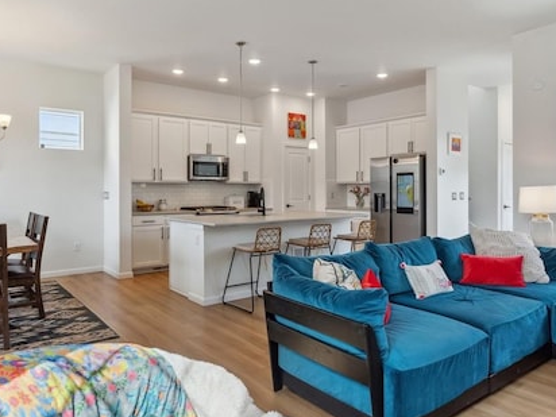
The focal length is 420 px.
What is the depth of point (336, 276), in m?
2.682
